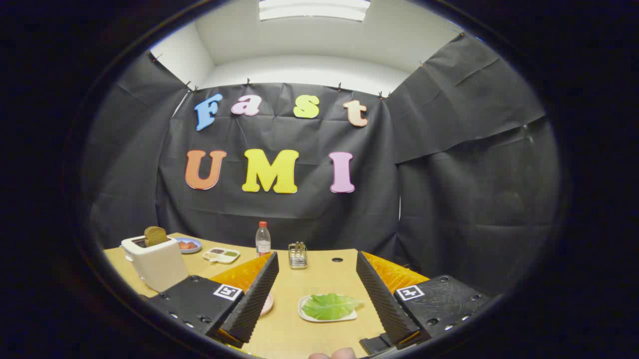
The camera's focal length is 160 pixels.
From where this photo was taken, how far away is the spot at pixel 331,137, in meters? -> 1.077 m
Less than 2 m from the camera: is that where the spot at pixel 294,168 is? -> yes
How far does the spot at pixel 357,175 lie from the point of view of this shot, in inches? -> 42.1 in
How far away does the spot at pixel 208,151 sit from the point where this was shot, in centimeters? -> 88.0 cm
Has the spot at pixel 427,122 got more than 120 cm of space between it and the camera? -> no
